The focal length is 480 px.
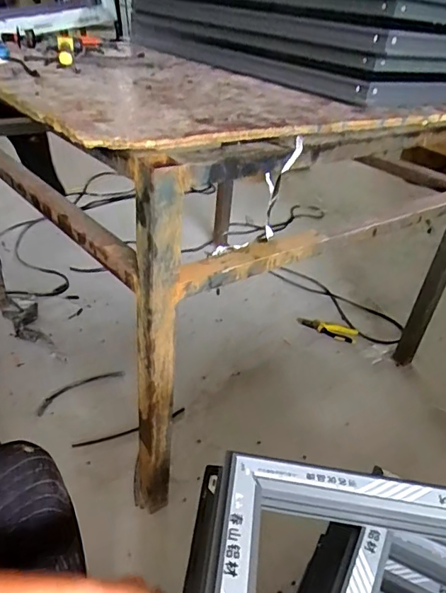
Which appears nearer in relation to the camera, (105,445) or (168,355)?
(168,355)

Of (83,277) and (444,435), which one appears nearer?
(444,435)

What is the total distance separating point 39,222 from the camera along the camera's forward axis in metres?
1.964

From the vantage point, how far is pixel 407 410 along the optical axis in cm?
132.0

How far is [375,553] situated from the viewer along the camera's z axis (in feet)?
1.829

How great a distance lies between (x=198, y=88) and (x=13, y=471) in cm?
78.9

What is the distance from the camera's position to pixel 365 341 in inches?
62.70

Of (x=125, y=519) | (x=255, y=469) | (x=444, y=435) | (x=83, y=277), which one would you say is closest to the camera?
(x=255, y=469)

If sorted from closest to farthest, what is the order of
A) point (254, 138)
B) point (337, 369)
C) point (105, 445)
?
point (254, 138) < point (105, 445) < point (337, 369)

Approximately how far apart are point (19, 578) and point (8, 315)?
1286mm

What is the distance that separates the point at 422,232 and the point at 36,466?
2105 millimetres

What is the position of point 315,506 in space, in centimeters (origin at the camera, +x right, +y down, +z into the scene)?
(11.3, 25.8, 56.0)

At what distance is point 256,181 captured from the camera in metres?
2.078

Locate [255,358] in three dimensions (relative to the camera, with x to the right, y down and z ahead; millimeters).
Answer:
(104, 203, 1522)

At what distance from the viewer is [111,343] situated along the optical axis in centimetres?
149.3

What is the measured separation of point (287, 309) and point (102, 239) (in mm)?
1021

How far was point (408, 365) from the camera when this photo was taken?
60.28 inches

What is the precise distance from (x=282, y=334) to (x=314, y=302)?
0.697 ft

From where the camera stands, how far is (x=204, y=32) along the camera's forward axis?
1172 mm

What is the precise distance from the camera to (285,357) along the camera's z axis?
1.535 meters

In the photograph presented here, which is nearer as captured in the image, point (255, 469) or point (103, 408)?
point (255, 469)

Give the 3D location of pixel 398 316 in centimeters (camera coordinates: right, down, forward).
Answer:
(61.9, 8.0, 172.0)

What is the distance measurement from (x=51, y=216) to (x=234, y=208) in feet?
4.186
